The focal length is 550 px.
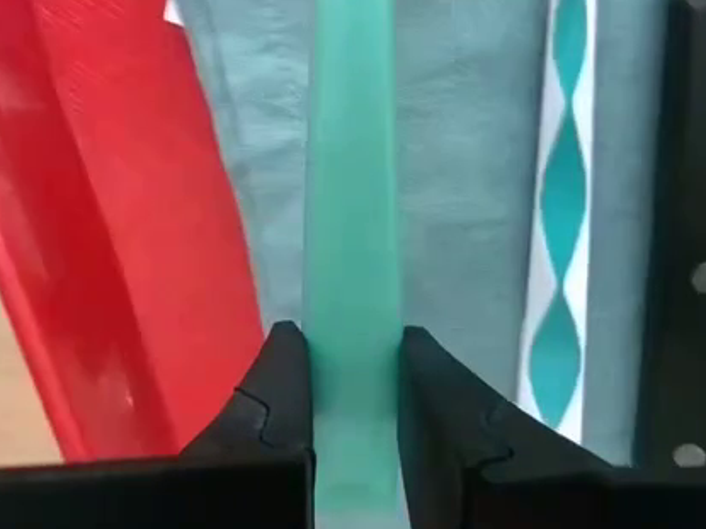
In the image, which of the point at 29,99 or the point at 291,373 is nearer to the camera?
the point at 291,373

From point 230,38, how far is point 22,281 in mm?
78

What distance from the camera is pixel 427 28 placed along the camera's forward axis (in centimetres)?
11.4

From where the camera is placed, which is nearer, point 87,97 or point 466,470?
point 466,470

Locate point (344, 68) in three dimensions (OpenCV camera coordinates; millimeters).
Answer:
(-2, -35, 97)

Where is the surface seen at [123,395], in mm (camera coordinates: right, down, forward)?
(-64, 36, 149)

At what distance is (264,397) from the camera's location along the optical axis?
75 millimetres

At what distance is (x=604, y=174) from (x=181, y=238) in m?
0.100

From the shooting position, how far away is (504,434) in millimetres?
66

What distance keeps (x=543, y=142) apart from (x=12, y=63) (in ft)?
0.401

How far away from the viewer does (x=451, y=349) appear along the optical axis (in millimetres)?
135

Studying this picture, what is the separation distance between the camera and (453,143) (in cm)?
12.1

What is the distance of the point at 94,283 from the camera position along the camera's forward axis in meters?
0.141

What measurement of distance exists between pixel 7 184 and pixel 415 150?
0.097 meters

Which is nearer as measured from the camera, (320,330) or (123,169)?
(320,330)

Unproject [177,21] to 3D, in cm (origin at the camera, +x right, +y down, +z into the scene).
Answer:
(-4.0, -5.5, 12.1)

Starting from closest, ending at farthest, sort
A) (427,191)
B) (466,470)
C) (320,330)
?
(466,470) → (320,330) → (427,191)

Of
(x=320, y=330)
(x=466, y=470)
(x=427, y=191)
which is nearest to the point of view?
(x=466, y=470)

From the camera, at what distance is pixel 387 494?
0.357ft

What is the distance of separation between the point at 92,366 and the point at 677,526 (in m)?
0.140

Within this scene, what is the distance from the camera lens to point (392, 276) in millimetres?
101

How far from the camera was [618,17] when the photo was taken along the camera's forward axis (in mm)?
105

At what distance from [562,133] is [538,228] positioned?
0.020 metres
